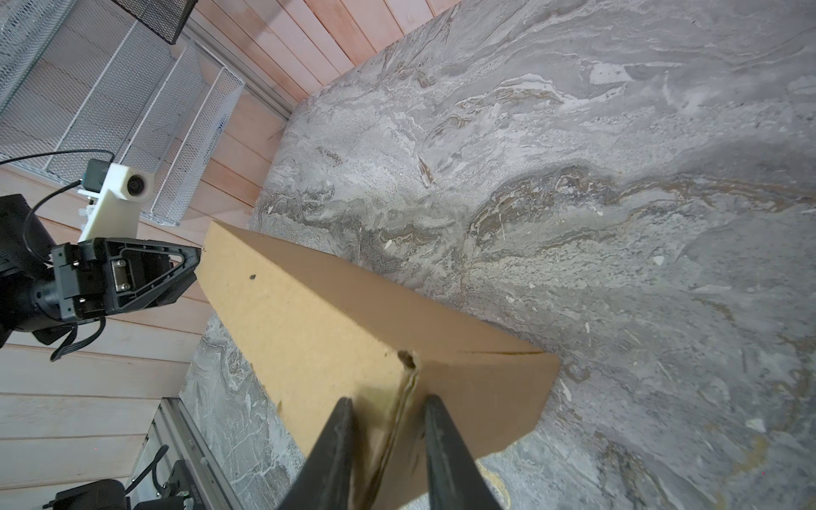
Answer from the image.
The cardboard at (335, 333): nearer than 2cm to the end effector's fingertips? Return a boolean.

False

